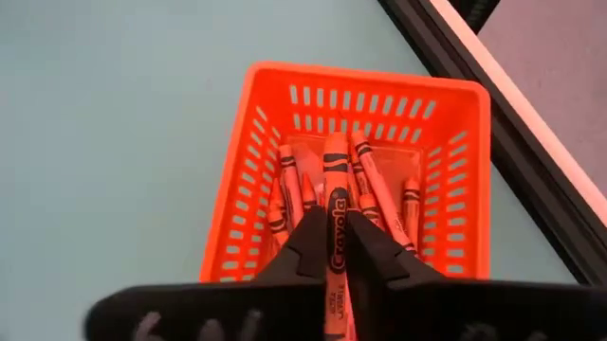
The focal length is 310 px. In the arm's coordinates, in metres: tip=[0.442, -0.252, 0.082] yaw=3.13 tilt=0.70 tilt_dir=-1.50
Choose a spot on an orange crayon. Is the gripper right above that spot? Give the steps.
Orange crayon: at (336, 205)
Going straight down, the gripper lands at: (334, 246)
Error right in the picture ≈ -0.001 m
Error up in the picture ≈ 0.005 m
Picture right, in the arm's axes = (cos(yaw), sin(yaw)) = (cos(3.13), sin(3.13)) = (-1.000, 0.012)
Picture up, in the arm's axes = (-sin(yaw), cos(yaw)) = (-0.012, -1.000)
Move = error right * picture right + error up * picture up = -0.001 * (-1.000, 0.012) + 0.005 * (-0.012, -1.000) = (0.001, -0.005) m
Target = tip + move = (0.442, -0.252) + (0.001, -0.005) = (0.443, -0.257) m
Distance to move = sqrt(0.001^2 + (-0.005)^2) = 0.005 m
Lined up (within 0.02 m)? 0.005 < 0.02, so yes
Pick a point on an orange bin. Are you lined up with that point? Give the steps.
Orange bin: at (253, 123)
Going straight down, the gripper lands at: (334, 246)
Error right in the picture ≈ -0.040 m
Error up in the picture ≈ 0.055 m
Picture right, in the arm's axes = (cos(yaw), sin(yaw)) = (cos(3.13), sin(3.13)) = (-1.000, 0.012)
Picture up, in the arm's axes = (-sin(yaw), cos(yaw)) = (-0.012, -1.000)
Move = error right * picture right + error up * picture up = -0.040 * (-1.000, 0.012) + 0.055 * (-0.012, -1.000) = (0.039, -0.055) m
Target = tip + move = (0.442, -0.252) + (0.039, -0.055) = (0.481, -0.307) m
Distance to move = sqrt(0.039^2 + (-0.055)^2) = 0.067 m
Lined up (within 0.02 m)? 0.067 >= 0.02, so no
